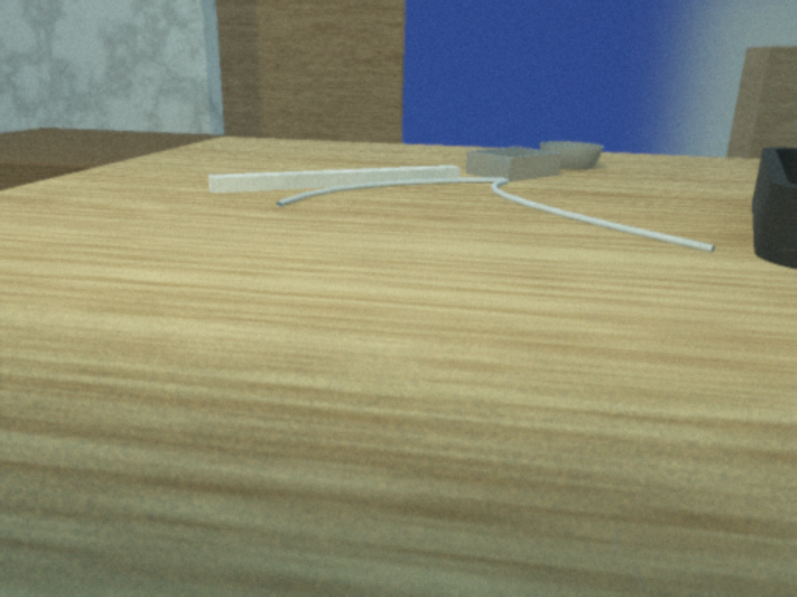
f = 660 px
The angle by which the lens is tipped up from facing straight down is 70 degrees.
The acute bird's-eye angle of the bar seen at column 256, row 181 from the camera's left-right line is 24 degrees.
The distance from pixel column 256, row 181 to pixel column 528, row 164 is 0.22 metres.
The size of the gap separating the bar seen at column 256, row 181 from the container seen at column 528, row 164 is 0.03 metres.
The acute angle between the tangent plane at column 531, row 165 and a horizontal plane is 90 degrees.
